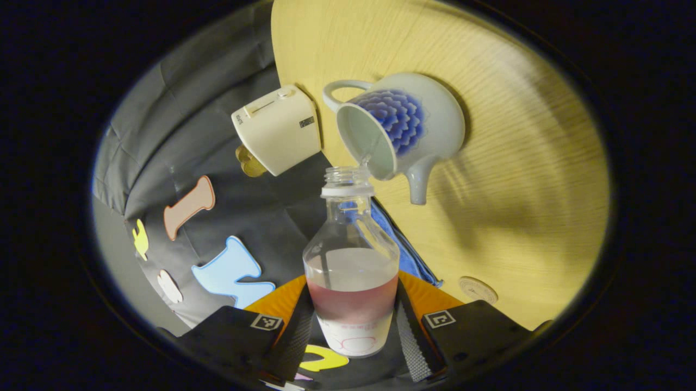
Along the camera's viewing axis, the surface at <382, 278> is 9cm out.
Of the lidless teapot located at <402, 128> and the surface at <244, 100>, the one farther from the camera is the surface at <244, 100>.
Seen from the camera, the surface at <455, 112> lies at a depth of 9cm.
Looking at the surface at <397, 298> and the surface at <269, 228>, the camera sits closer to the surface at <397, 298>.
Along the camera's viewing axis, the surface at <228, 272> is 42cm out.
From the lens, the surface at <231, 98> is about 53cm away.
The Euclidean distance from the surface at <231, 98> to the lidless teapot located at <402, 128> measures 85cm.
The surface at <269, 228> lies at a distance from the surface at <382, 278> of about 47cm.
